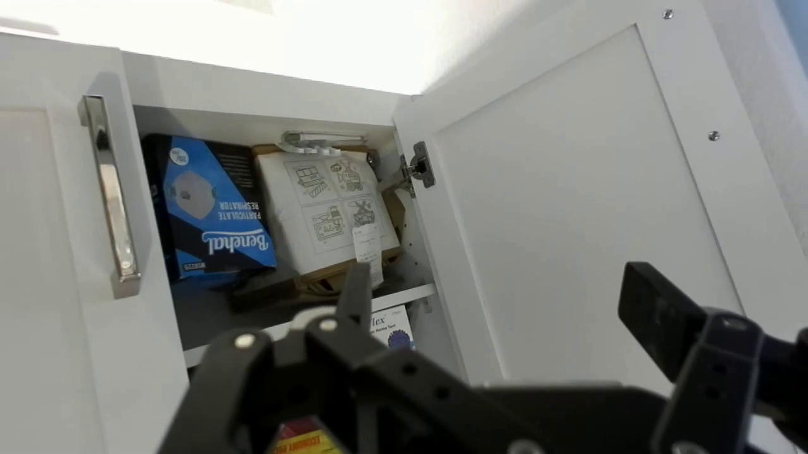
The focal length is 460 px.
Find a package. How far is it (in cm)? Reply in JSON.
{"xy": [203, 177], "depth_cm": 54.6}
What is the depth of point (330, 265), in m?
0.610
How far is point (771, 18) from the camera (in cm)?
44.8
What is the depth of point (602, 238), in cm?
50.5
